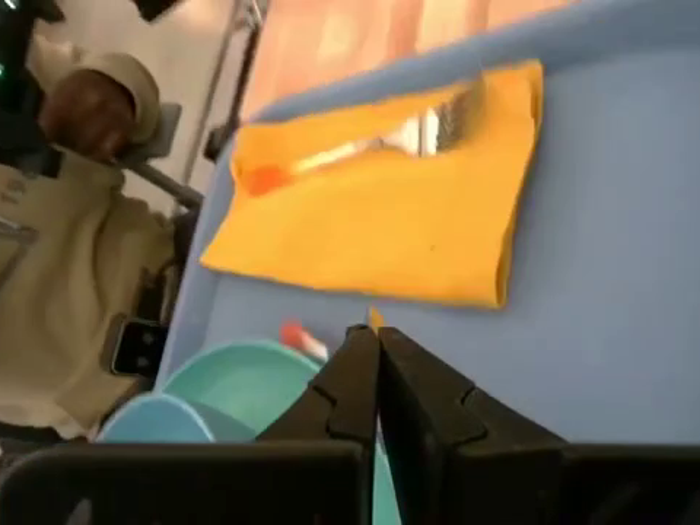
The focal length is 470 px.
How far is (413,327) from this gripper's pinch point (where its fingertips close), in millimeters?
144

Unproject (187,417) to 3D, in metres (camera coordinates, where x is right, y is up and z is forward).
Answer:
(-0.076, -0.073, 0.216)

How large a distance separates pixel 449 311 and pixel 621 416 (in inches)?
3.36

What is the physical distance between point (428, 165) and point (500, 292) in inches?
3.30

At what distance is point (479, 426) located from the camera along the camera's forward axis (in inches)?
2.45

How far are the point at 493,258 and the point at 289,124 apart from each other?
18.4cm

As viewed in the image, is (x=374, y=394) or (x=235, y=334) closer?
(x=374, y=394)

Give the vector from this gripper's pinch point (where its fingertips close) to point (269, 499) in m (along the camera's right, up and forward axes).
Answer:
(-0.011, 0.001, -0.075)

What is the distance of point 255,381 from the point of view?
28.2cm

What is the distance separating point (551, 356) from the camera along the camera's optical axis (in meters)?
0.204

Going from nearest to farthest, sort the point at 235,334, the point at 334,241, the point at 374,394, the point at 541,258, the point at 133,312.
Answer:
the point at 374,394 → the point at 541,258 → the point at 334,241 → the point at 235,334 → the point at 133,312

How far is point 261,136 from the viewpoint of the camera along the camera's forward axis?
0.343 metres

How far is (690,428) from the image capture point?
0.168m

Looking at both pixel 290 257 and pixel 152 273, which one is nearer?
pixel 290 257

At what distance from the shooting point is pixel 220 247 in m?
0.342

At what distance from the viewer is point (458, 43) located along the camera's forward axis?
257 mm

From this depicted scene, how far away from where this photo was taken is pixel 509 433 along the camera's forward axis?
60mm

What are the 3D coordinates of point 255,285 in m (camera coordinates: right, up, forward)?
(-0.067, -0.016, 0.334)

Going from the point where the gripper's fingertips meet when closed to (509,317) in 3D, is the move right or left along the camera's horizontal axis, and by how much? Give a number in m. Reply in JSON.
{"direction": "right", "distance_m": 0.068}

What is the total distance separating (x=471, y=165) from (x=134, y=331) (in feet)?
0.885

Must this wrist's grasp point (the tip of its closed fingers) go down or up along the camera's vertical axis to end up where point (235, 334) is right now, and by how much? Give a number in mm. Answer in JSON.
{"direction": "down", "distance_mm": 32}

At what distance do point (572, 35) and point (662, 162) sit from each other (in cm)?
7.1

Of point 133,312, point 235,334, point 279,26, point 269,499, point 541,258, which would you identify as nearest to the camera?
point 269,499

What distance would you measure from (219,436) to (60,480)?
0.175m

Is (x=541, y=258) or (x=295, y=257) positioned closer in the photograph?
(x=541, y=258)

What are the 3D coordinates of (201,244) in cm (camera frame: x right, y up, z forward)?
(-11.5, 1.4, 35.9)

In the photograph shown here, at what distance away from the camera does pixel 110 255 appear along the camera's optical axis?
1.344ft
